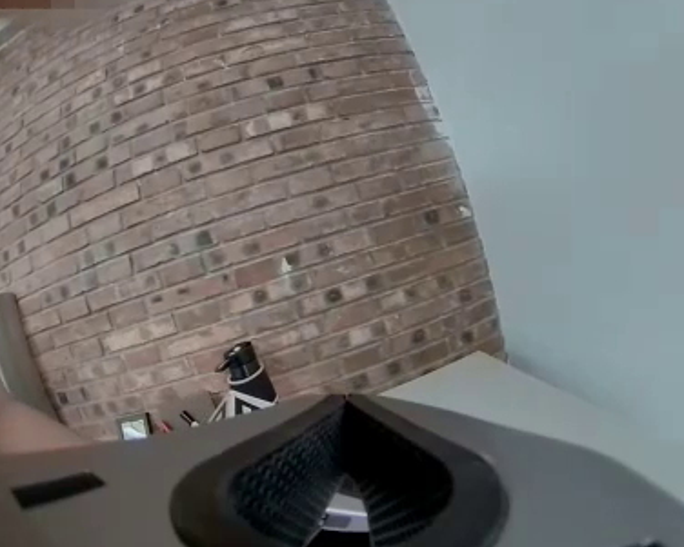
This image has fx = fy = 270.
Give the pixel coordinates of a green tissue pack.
Not in the image.
Need depth of the spot at <306, 229> from the camera. [centimetres] Number only.
66.2
What depth would a depth sensor at the camera report for the brick wall located at <230, 164> (centimetres)? Number only.
62.8
